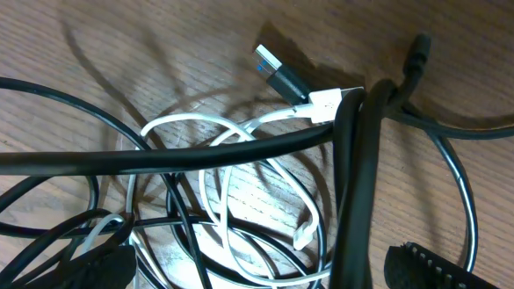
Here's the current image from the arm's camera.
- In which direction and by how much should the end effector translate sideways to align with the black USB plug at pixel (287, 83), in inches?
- 0.5 in to the right
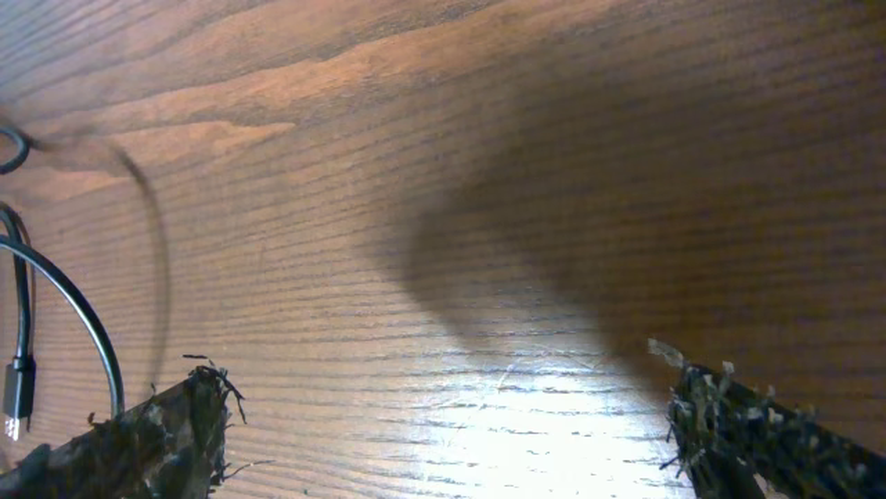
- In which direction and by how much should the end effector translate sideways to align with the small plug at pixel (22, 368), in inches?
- 8.8 in to the left
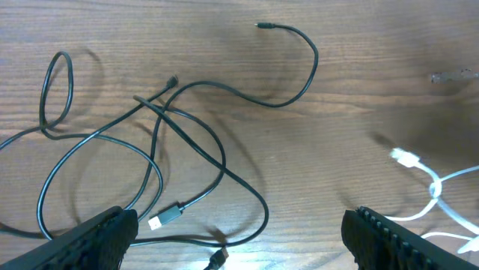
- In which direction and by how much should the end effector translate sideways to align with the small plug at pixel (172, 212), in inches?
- 3.3 in to the left
